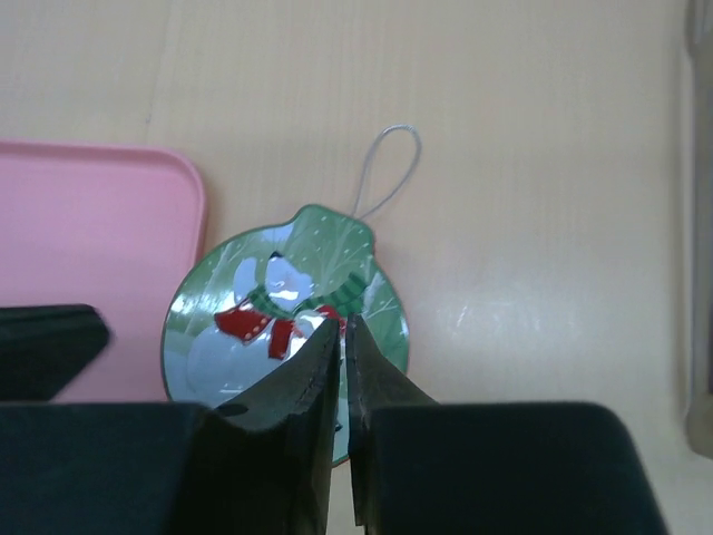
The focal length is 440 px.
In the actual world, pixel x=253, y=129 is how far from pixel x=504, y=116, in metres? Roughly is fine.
roughly 0.14 metres

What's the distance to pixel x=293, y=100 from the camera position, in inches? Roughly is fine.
roughly 10 inches

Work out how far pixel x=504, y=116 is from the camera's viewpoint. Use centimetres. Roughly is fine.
roughly 25 centimetres

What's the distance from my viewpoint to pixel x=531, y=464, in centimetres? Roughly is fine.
roughly 3 centimetres

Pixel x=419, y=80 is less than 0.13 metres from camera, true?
no

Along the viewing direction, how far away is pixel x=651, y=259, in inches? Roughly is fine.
roughly 9 inches

